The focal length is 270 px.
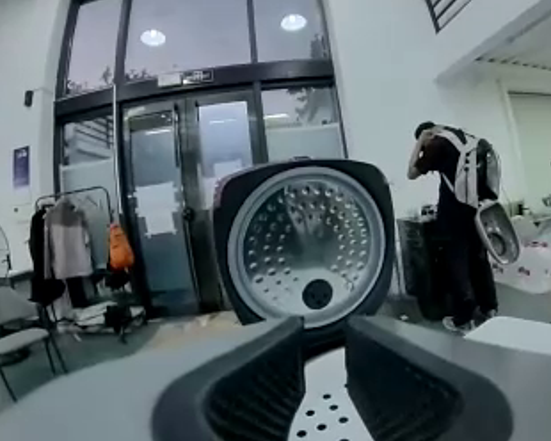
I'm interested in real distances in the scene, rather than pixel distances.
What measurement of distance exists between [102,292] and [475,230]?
3.806 meters

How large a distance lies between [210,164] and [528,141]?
4.197m

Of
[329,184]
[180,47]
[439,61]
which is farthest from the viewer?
[180,47]

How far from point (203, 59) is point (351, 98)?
1.753 meters

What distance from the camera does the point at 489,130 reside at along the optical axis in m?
2.531

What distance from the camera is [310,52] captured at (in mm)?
2779

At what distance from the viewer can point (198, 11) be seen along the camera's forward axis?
107.64 inches

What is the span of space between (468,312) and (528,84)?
11.585ft

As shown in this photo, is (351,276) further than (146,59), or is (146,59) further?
(146,59)

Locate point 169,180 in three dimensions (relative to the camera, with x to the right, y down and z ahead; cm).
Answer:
(-116.4, -41.9, 288.5)

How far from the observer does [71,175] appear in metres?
2.866

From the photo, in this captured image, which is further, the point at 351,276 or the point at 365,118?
the point at 365,118

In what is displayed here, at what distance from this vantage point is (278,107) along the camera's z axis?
285.1cm

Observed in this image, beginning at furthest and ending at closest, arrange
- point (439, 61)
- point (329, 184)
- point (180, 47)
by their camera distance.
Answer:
point (180, 47) → point (439, 61) → point (329, 184)

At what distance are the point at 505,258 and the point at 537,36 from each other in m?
2.637

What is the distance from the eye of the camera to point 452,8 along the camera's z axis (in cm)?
200.1

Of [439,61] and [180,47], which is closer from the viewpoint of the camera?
[439,61]

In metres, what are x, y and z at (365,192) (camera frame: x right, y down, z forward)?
(0.127, -0.038, 0.365)

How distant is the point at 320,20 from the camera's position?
2753mm

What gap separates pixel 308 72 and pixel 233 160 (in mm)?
1324

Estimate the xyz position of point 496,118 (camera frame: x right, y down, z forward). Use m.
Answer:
(2.769, -1.256, 2.522)

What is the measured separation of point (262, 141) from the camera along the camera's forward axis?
9.379 feet

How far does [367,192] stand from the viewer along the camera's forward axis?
36.6 cm
